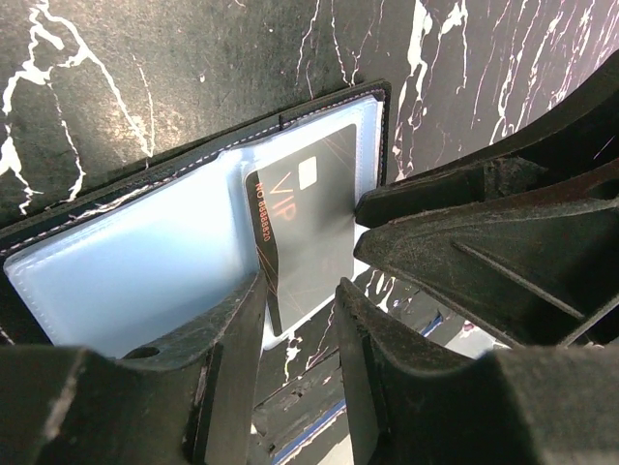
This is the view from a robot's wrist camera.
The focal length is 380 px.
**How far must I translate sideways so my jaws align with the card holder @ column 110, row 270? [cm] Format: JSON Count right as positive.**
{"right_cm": -5.3}

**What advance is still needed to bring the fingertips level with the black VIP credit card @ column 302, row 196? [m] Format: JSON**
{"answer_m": 0.024}

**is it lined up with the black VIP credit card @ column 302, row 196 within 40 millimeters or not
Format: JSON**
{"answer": true}

